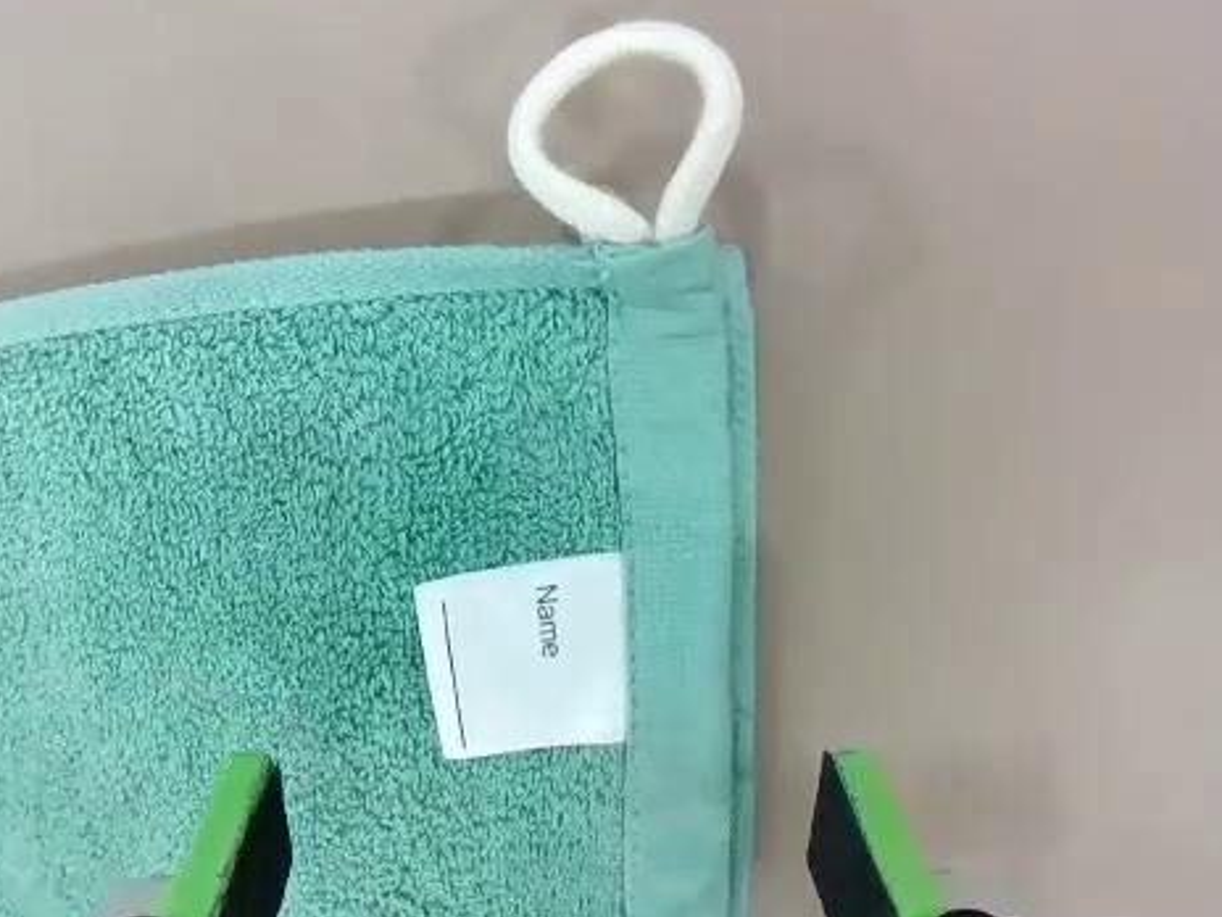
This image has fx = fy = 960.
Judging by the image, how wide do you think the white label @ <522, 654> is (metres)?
0.03 metres
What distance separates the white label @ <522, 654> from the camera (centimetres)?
15 centimetres
